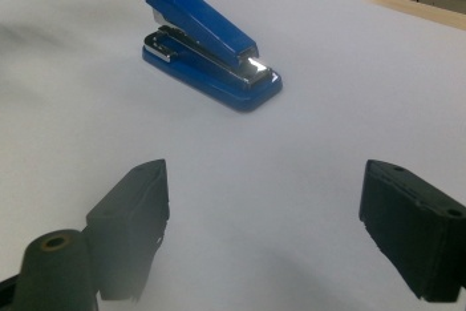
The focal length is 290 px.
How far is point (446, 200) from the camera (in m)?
0.072
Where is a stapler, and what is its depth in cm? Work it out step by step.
Location: (198, 48)
Opposite edges: (191, 84), (226, 21)
Size in pixels = √((226 − 191)² + (84 − 21)²) = 72 px
Actual size ≈ 5.5 cm
Depth = focal length × actual size ÷ size in pixels = 290 × 5.5 ÷ 72 = 22.2 cm
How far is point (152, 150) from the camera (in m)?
0.191
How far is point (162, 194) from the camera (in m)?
0.090
